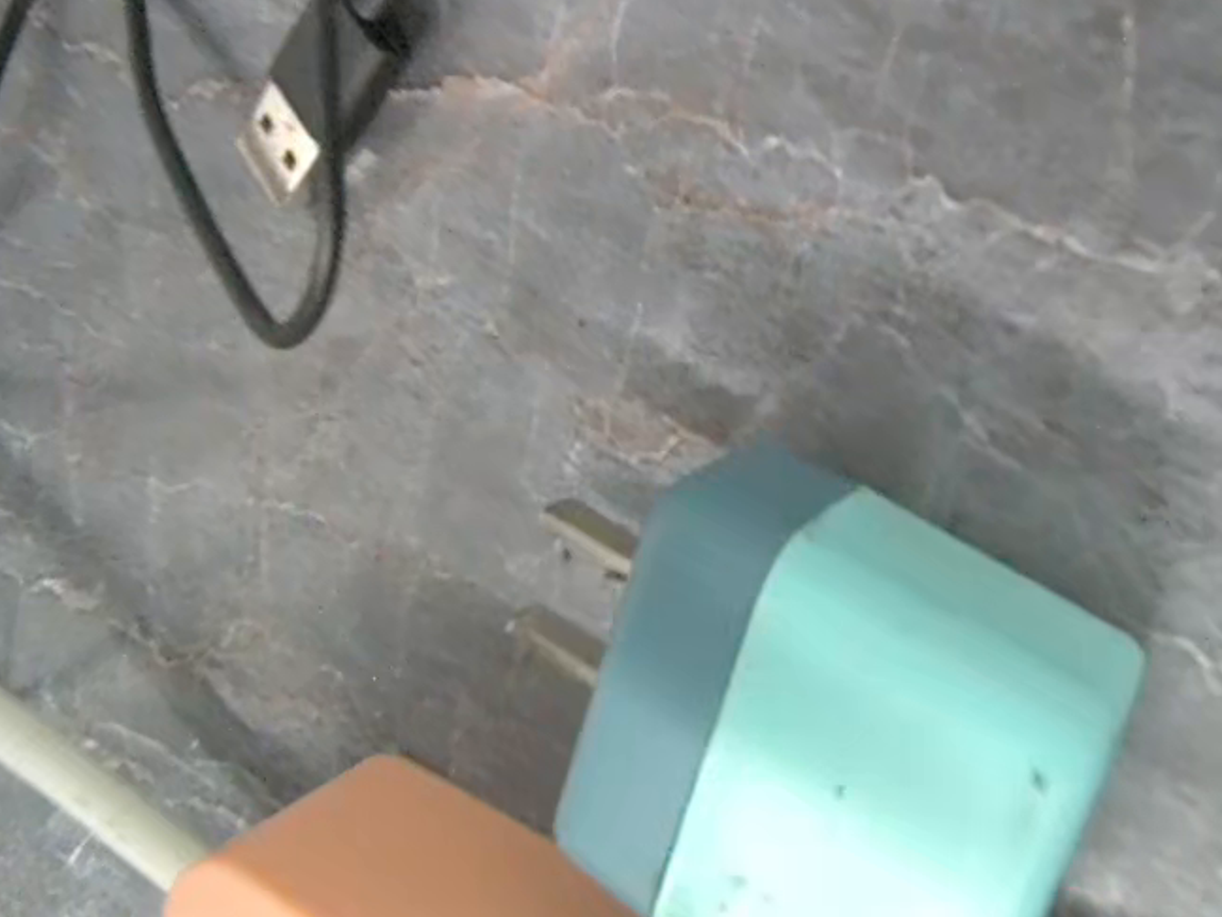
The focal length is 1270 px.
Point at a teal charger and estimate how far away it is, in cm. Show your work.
Position in the image: (847, 744)
Edge pixels: (613, 636), (1061, 886)
Span in pixels = sqrt((1061 - 613)^2 + (886 - 636)^2) = 513 px
Real span ≈ 4.5 cm
Depth = focal length * real span / span in pixels = 1270 * 4.5 / 513 = 11.1 cm
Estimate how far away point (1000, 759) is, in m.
0.107
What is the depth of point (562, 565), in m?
0.156
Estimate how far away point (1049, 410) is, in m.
0.128
